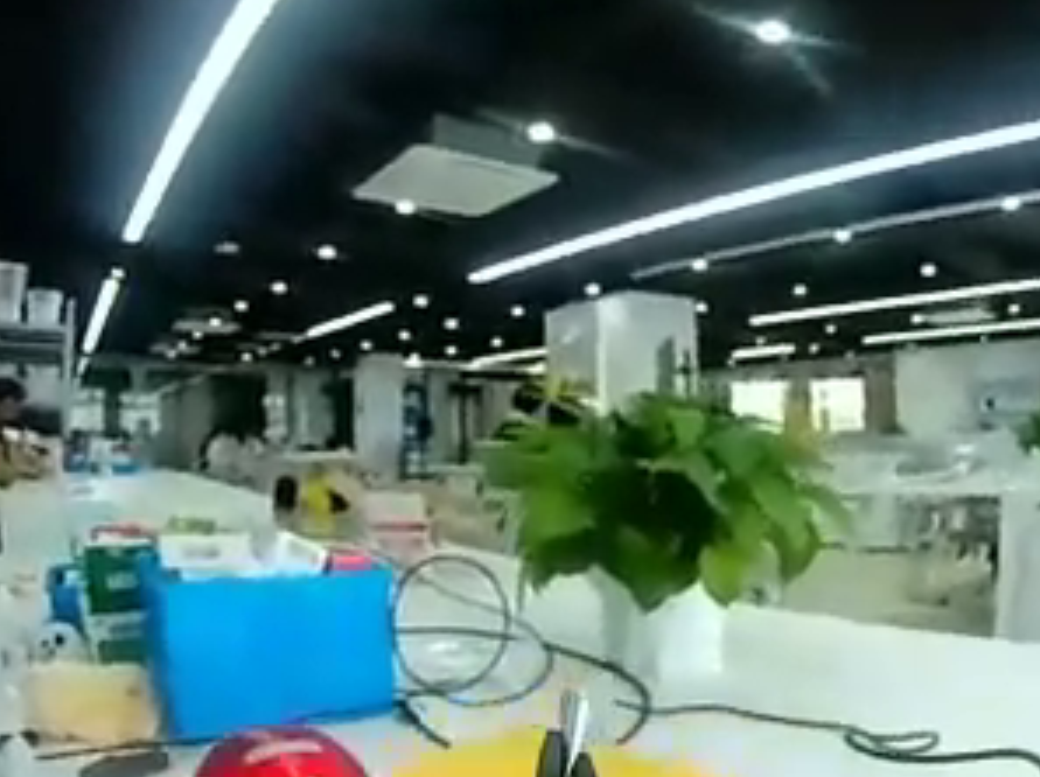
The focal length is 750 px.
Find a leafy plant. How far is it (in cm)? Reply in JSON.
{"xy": [674, 491], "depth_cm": 70.2}
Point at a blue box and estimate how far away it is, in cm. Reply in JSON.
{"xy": [246, 649], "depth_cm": 55.3}
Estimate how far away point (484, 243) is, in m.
5.216
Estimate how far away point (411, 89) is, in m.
3.513
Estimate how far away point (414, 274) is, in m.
5.294
